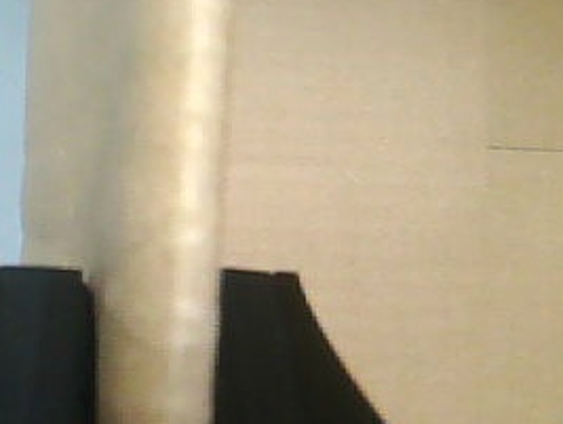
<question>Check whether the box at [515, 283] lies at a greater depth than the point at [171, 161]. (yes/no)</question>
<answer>yes</answer>
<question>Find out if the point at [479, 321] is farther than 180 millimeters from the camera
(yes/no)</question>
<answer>yes</answer>
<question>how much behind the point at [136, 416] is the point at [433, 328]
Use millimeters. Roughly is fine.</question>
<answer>249 millimeters farther.</answer>
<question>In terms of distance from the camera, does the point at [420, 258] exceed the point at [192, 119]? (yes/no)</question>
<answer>yes</answer>
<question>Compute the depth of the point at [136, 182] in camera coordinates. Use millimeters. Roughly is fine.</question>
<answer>About 102 millimeters from the camera.</answer>
